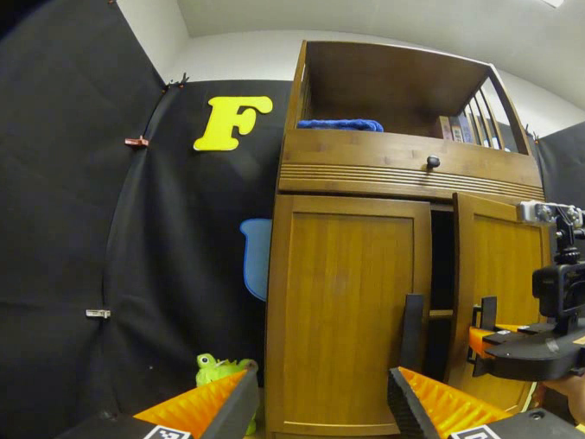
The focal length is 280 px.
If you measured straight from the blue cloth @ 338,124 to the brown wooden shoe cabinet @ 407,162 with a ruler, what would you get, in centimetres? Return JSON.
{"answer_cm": 19.4}
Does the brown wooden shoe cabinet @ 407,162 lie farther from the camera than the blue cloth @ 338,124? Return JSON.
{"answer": false}
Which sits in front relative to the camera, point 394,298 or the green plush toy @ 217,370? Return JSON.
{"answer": "point 394,298"}
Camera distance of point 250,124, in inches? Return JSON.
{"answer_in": 43.4}
